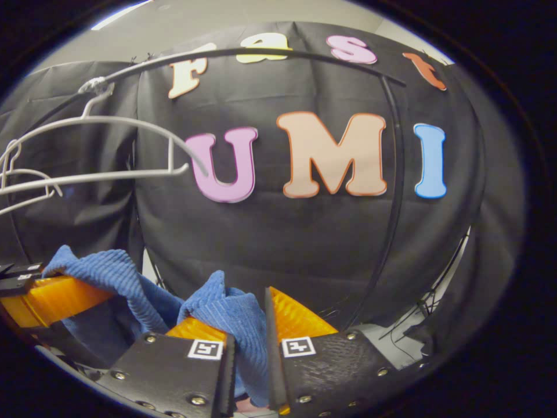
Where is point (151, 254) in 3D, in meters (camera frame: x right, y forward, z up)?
(-0.647, 0.760, -0.269)

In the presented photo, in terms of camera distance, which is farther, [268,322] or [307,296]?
[307,296]

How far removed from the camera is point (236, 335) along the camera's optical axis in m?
0.07

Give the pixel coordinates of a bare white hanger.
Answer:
(91, 154)

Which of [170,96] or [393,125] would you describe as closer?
[393,125]

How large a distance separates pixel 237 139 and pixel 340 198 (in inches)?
16.11

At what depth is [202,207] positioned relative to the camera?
26.26 inches

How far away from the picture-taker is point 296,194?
609 mm

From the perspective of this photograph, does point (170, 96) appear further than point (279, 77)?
Yes

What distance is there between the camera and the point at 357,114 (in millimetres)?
485

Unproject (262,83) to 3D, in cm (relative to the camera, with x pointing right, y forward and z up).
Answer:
(-3.2, 50.3, 49.3)

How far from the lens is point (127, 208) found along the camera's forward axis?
63.1 cm

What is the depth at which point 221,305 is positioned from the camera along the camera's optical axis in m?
0.09

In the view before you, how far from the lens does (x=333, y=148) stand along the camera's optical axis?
1.755 ft

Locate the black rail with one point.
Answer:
(248, 52)

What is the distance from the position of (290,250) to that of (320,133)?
0.47 meters

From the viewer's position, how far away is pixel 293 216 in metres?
0.63

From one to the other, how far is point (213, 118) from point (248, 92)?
0.17 meters

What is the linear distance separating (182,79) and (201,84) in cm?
12.7
